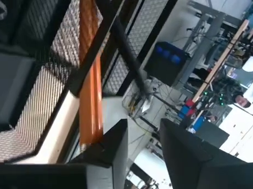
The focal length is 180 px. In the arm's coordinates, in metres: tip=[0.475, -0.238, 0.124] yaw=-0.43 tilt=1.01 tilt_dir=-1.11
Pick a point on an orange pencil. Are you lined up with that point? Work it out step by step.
Orange pencil: at (90, 77)
Where the gripper would land, going straight down: (29, 44)
Offset right in the picture ~ -0.011 m (measured in the arm's xy plane; from this camera angle, the point appears right of the landing spot)
Offset up in the picture ~ 0.032 m (measured in the arm's xy plane; from this camera angle, the point appears below the landing spot)
Picture right, in the arm's axes = (cos(yaw), sin(yaw)) = (cos(-0.43), sin(-0.43)) = (0.909, -0.417)
Picture up, in the arm's axes = (-sin(yaw), cos(yaw)) = (0.417, 0.909)
Move = offset right * picture right + offset up * picture up = -0.011 * (0.909, -0.417) + 0.032 * (0.417, 0.909) = (0.003, 0.034) m
New position = tip + move = (0.475, -0.238) + (0.003, 0.034) = (0.478, -0.204) m
Length of the move = sqrt(0.003**2 + 0.034**2) = 0.034 m
Lined up (within 0.02 m)? 0.034 >= 0.02, so no
